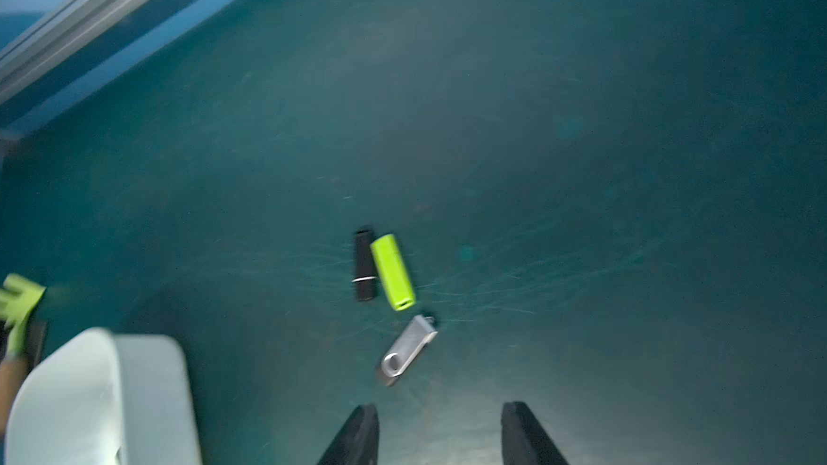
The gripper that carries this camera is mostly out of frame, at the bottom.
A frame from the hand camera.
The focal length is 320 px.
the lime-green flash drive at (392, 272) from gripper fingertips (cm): 17.6
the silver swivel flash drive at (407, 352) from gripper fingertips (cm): 16.0
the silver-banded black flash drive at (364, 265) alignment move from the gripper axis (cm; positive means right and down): (-5.9, 4.6)
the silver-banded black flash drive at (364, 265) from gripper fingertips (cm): 19.4
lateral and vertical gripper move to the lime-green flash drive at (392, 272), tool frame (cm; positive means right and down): (-3.3, 4.6)
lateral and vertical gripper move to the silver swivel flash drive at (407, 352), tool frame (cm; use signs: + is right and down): (-2.0, 9.3)
